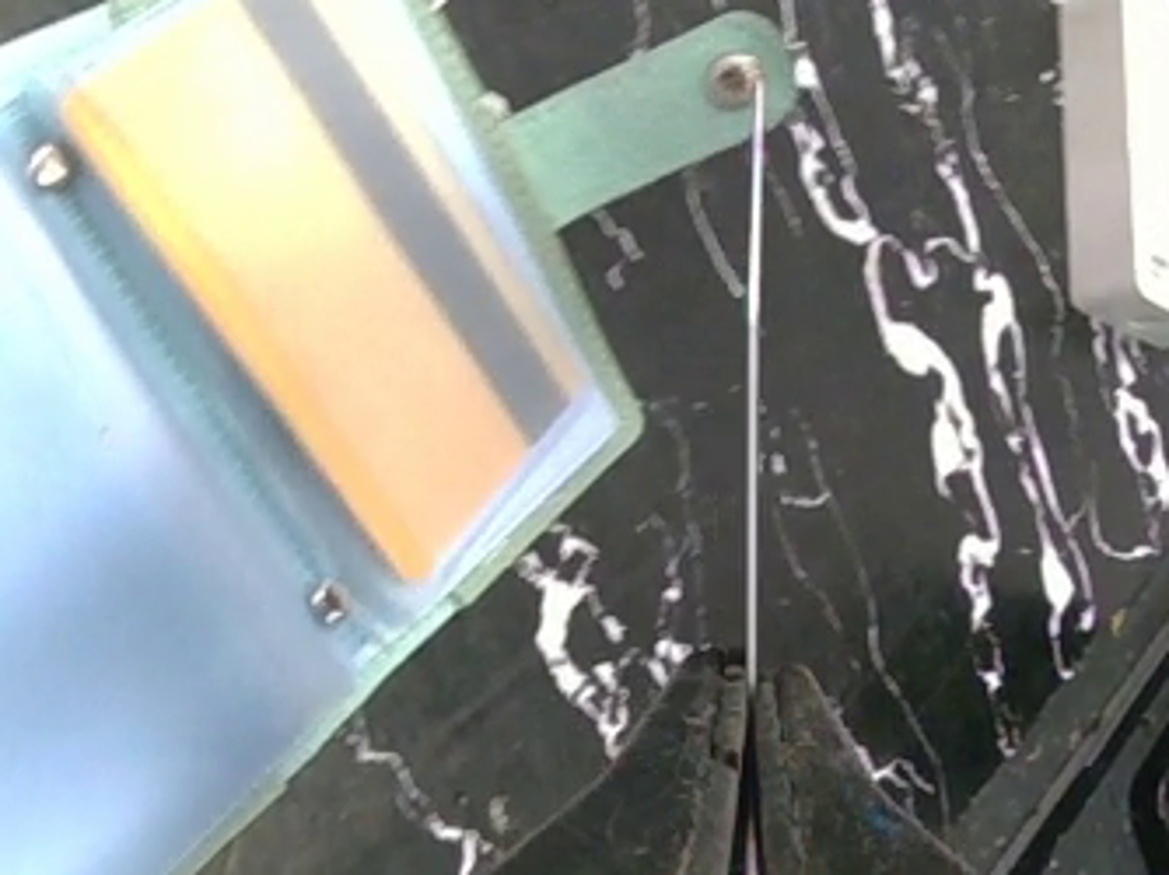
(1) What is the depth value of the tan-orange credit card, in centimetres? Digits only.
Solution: 22.0
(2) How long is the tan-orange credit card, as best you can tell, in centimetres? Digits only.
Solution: 8.5
